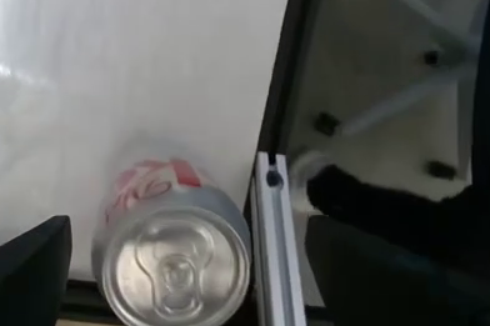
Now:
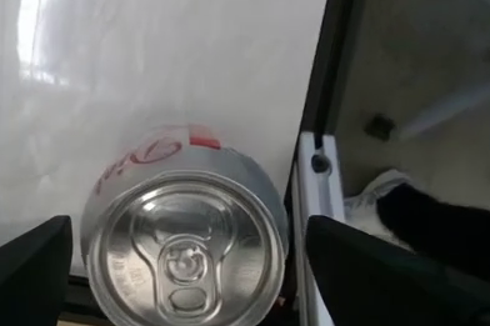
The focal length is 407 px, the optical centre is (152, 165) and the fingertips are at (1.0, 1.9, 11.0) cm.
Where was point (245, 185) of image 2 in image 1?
[220, 215]
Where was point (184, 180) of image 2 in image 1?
[175, 212]
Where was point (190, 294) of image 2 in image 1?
[179, 296]
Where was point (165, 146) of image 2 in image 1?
[159, 185]
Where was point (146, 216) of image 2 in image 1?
[147, 239]
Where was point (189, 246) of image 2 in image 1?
[179, 261]
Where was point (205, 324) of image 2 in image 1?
[190, 319]
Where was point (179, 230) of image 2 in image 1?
[171, 249]
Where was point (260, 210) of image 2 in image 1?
[231, 233]
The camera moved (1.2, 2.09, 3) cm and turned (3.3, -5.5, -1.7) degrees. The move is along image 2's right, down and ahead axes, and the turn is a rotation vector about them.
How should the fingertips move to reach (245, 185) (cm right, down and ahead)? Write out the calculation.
Match in image 1: (220, 215)
Lens distortion: small
Corrected for the turn = (220, 215) rotated by (-3.3, 5.5, 1.7) degrees = (260, 243)
Disparity in y = 243 − 185 = 58 px
Pixels from centre = 243 − 165 = 78 px
Depth = (focal length × move down − pixels from centre × move ahead) ÷ disparity = (407 × 2.09 − 78 × 3) ÷ 58 = (850.63 − 234) ÷ 58 = 616.63 ÷ 58 = 10.6 cm
Right of the camera = (x − centre x) × depth ÷ focal length = (245 − 152) × 10.6 ÷ 407 = 2.4 cm
Down from the camera = (y − centre y) × depth ÷ focal length = (185 − 165) × 10.6 ÷ 407 = 0.5 cm
From the fingertips = (right, down, depth) − fingertips = (2.4, 0.5, 10.6) − (1.0, 1.9, 11.0) = (1.4, -1.4, -0.4) cm
Between the fingers? maybe
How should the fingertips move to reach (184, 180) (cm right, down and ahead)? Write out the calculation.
Match in image 1: (175, 212)
Lens distortion: small
Corrected for the turn = (175, 212) rotated by (-3.3, 5.5, 1.7) degrees = (213, 238)
Disparity in y = 238 − 180 = 58 px
Pixels from centre = 238 − 165 = 73 px
Depth = (focal length × move down − pixels from centre × move ahead) ÷ disparity = (407 × 2.09 − 73 × 3) ÷ 58 = (850.63 − 219) ÷ 58 = 631.63 ÷ 58 = 10.9 cm
Right of the camera = (x − centre x) × depth ÷ focal length = (184 − 152) × 10.9 ÷ 407 = 0.9 cm
Down from the camera = (y − centre y) × depth ÷ focal length = (180 − 165) × 10.9 ÷ 407 = 0.4 cm
From the fingertips = (right, down, depth) − fingertips = (0.9, 0.4, 10.9) − (1.0, 1.9, 11.0) = (-0.1, -1.5, -0.1) cm
Between the fingers? maybe
